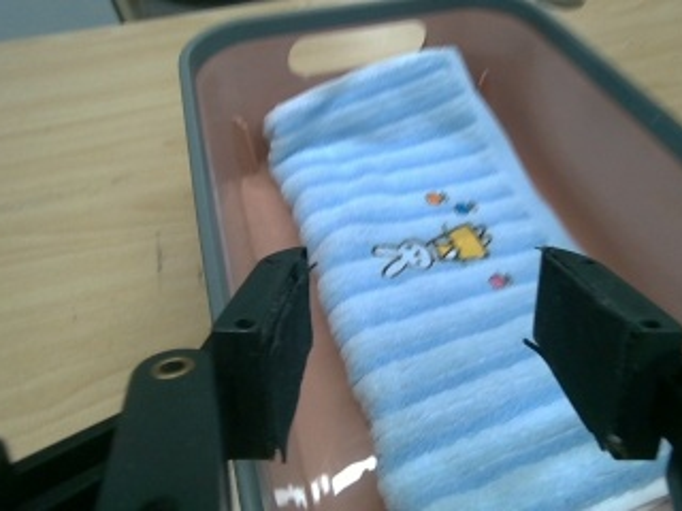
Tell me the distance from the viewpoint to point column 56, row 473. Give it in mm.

roughly 64 millimeters

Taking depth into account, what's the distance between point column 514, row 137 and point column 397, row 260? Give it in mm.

roughly 127 millimeters

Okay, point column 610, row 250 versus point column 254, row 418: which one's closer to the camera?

point column 254, row 418

